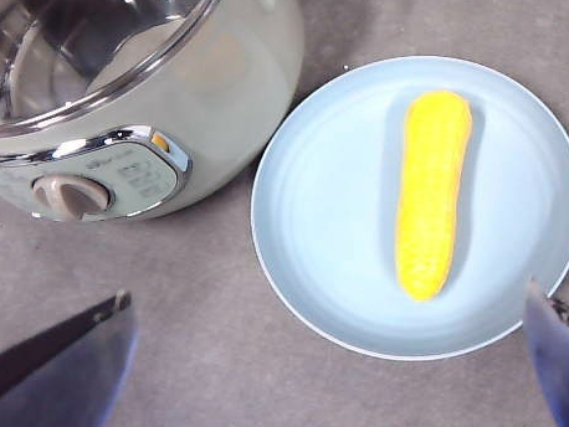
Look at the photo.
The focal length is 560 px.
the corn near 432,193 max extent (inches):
5.1
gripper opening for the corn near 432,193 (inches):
1.3
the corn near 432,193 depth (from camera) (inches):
12.7
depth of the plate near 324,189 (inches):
14.8
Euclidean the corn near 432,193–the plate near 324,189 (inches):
3.3
